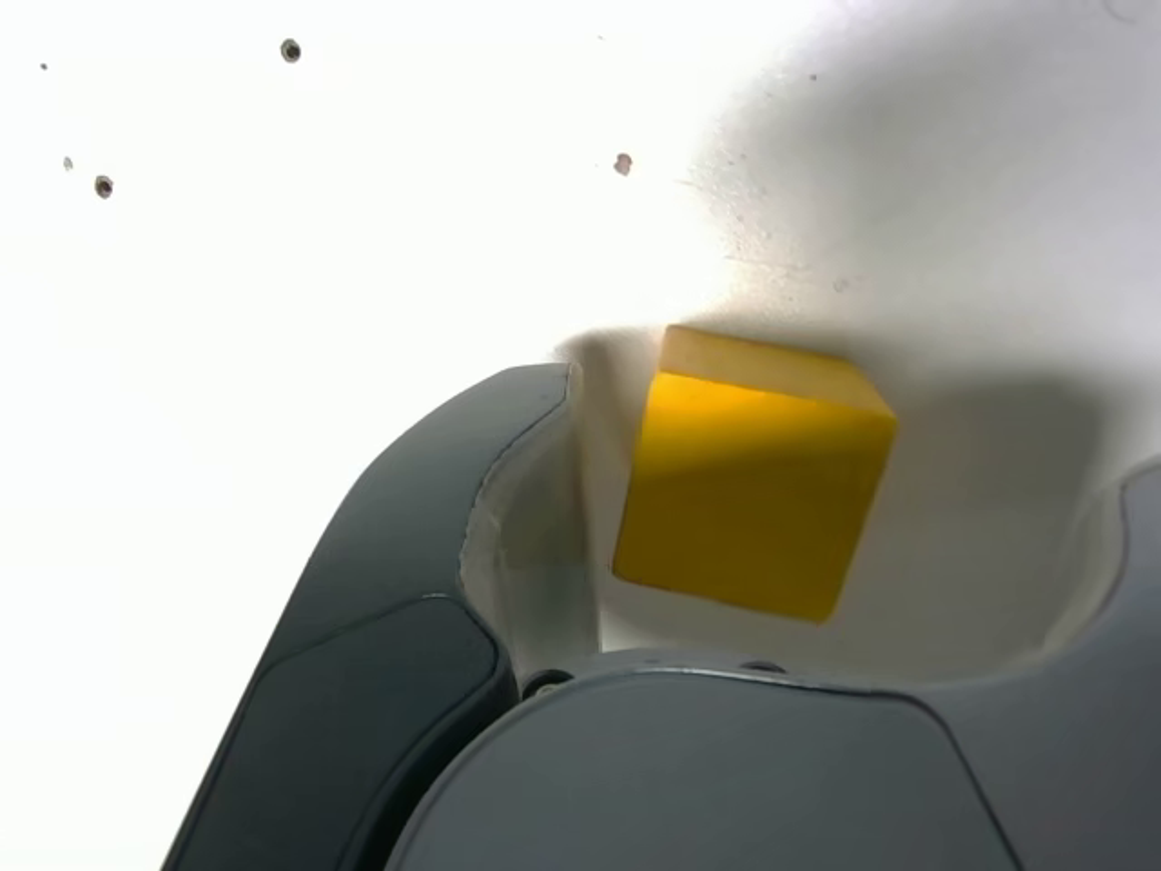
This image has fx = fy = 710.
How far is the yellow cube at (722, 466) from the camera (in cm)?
11.2
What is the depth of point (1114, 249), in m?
0.13
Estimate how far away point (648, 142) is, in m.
0.14
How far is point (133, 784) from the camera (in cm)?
22.9
